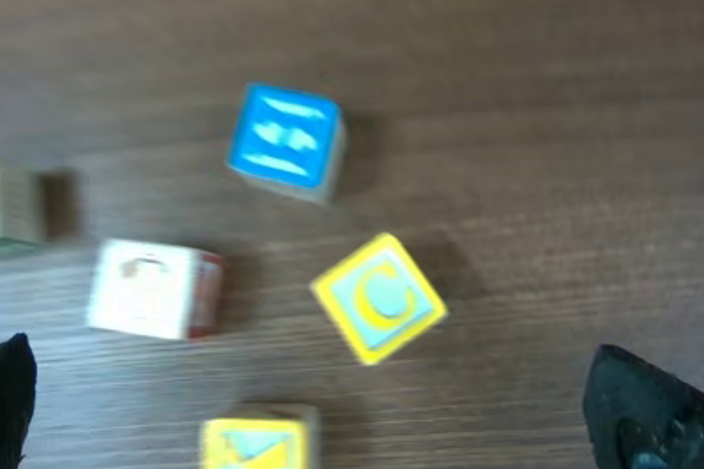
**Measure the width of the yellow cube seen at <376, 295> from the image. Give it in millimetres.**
roughly 30 millimetres

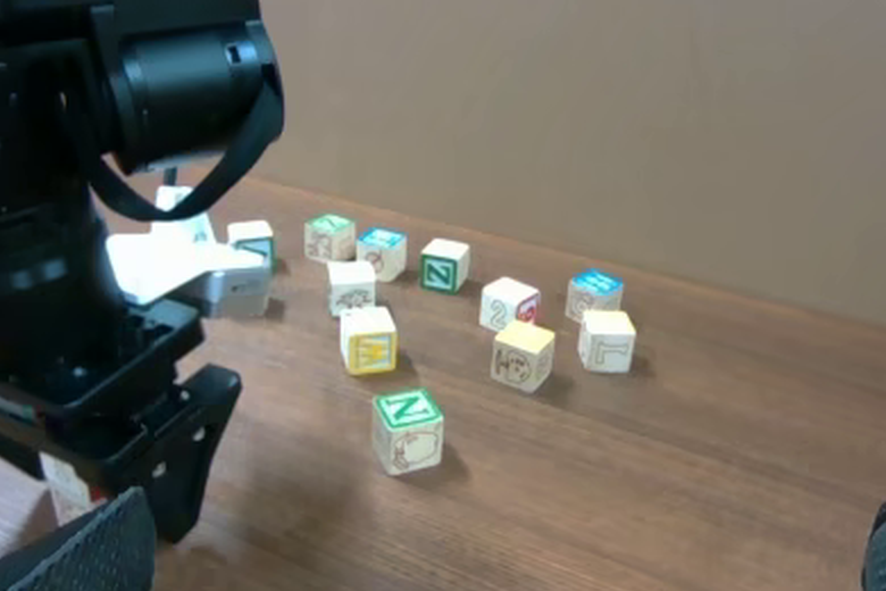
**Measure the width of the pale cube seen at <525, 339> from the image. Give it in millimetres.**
roughly 37 millimetres

